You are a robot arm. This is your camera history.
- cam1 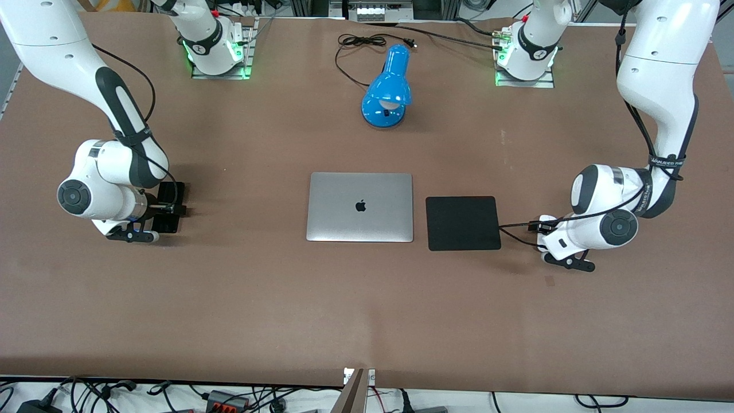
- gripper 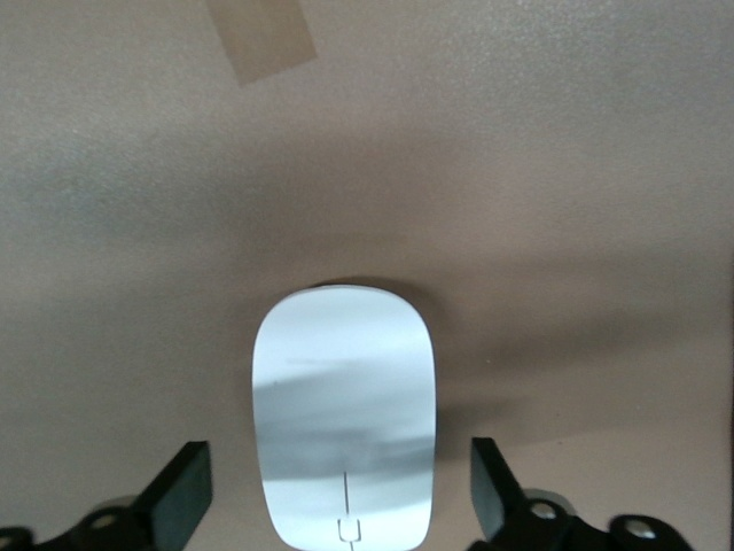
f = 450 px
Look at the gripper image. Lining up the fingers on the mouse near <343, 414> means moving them 0cm to the right and 2cm up.
